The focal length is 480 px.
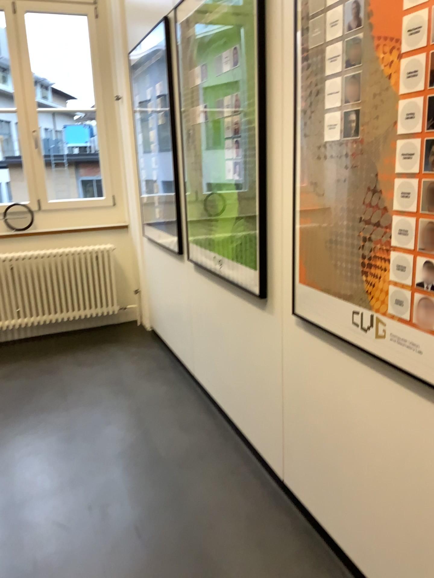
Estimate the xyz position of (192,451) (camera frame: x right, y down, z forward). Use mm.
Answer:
(-117, 829, 2355)

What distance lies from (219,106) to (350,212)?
99cm

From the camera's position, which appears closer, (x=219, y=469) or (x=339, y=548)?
(x=339, y=548)

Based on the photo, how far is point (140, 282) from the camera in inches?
151

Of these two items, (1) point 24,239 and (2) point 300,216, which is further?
(1) point 24,239

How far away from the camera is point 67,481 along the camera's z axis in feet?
7.17

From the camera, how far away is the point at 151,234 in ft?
10.6

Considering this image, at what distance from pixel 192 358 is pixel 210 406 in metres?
0.31

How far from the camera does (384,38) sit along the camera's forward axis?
1139mm

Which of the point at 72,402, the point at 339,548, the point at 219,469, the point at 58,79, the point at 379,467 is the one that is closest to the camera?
the point at 379,467

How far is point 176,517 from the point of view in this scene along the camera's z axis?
6.35 feet

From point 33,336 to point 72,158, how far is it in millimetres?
1531

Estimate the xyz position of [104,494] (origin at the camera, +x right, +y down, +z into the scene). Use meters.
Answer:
(-0.49, 0.92, 2.08)

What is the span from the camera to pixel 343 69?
1.27 m

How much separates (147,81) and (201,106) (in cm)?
80

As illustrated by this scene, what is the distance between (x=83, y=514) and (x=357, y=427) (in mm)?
1202

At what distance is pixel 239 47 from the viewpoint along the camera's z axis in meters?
1.88

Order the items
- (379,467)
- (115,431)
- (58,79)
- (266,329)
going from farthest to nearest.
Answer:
1. (58,79)
2. (115,431)
3. (266,329)
4. (379,467)

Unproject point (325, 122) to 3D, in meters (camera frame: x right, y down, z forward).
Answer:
(0.31, -0.46, 1.37)

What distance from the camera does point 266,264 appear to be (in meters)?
1.78

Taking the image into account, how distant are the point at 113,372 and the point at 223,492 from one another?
1486 millimetres

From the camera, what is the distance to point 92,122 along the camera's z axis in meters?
4.02
